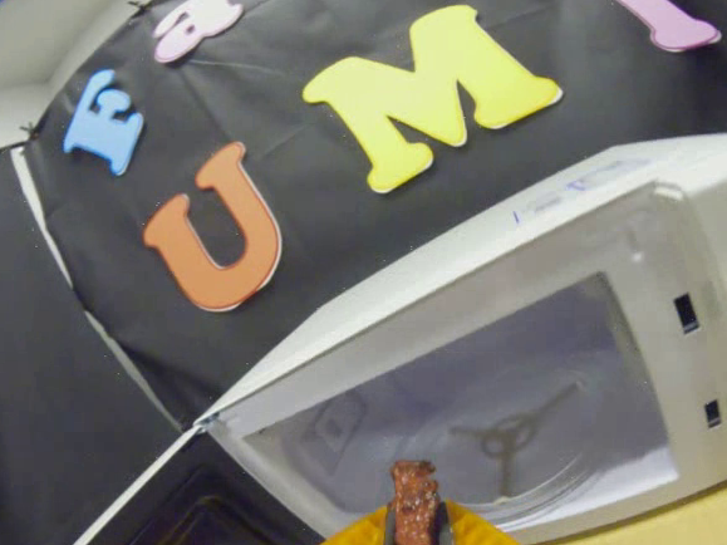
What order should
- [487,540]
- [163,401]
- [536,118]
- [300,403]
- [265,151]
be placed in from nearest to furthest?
[487,540] < [300,403] < [536,118] < [265,151] < [163,401]

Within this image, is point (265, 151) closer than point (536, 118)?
No

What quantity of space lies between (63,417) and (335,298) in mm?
686

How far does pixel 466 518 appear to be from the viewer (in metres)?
0.108

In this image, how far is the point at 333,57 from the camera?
656 millimetres

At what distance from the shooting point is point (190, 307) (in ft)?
2.587

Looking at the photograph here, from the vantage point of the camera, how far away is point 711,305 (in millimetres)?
137

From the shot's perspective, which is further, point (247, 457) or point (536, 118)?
point (536, 118)

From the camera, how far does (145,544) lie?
14.2 cm

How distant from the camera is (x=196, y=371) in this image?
0.801 m

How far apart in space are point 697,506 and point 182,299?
898 mm

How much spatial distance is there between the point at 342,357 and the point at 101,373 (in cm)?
83.4

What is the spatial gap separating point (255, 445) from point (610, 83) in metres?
0.722

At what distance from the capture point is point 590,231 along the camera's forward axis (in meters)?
0.157

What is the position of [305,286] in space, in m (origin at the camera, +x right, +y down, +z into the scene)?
(-0.104, 0.027, 0.716)

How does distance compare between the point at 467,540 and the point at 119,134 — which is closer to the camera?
the point at 467,540

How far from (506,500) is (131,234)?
3.002 feet

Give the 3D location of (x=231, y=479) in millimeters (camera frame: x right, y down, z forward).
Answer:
(-92, 149, 222)

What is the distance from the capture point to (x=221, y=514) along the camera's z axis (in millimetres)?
197

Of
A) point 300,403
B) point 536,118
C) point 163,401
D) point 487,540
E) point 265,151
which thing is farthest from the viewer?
point 163,401

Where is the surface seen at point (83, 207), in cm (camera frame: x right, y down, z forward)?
(-71.1, -23.1, 83.0)

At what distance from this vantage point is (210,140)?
73.8 cm

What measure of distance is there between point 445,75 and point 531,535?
0.720m
